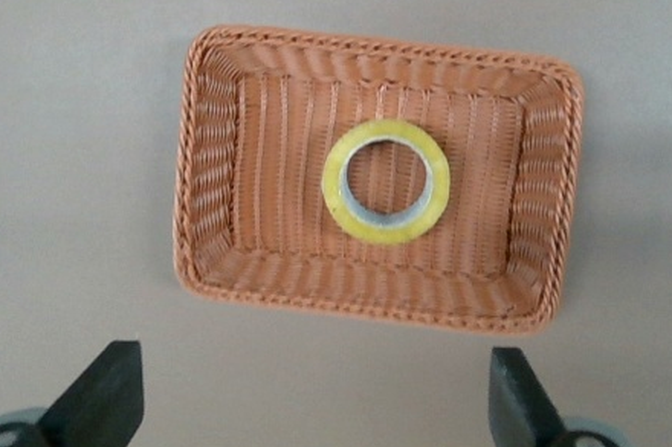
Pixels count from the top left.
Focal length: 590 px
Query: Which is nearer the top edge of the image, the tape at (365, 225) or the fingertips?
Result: the tape at (365, 225)
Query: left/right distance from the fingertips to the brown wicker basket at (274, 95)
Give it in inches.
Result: left: 2.7 inches
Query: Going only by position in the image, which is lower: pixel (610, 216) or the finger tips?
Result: the finger tips
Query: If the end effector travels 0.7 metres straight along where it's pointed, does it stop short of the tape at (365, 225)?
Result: no
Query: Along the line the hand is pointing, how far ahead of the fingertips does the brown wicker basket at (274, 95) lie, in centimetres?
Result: about 41.8 centimetres
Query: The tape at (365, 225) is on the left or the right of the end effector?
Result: right
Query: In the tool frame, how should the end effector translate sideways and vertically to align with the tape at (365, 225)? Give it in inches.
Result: right: 0.8 inches / down: 1.3 inches
